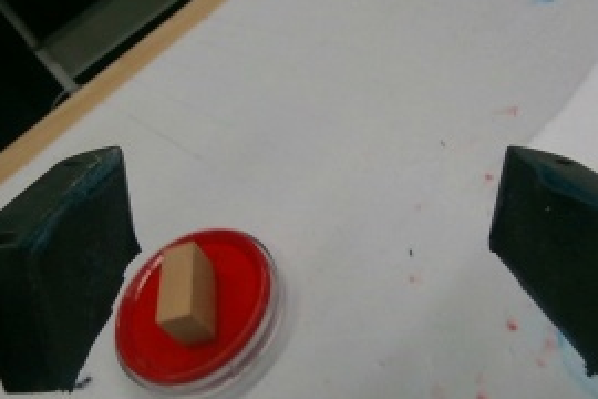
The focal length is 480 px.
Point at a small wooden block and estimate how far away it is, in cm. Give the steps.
Pixel: (184, 318)
Endpoints: (183, 342), (193, 243)
Apparent size = sqrt((193 - 183)^2 + (342 - 243)^2) = 100 px
True size: about 4.0 cm
Distance = focal length * true size / apparent size = 480 * 4.0 / 100 = 19.2 cm
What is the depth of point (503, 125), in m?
0.231
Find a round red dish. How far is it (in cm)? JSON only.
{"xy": [171, 366], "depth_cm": 19.6}
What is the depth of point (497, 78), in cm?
25.3
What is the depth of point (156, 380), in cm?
19.5
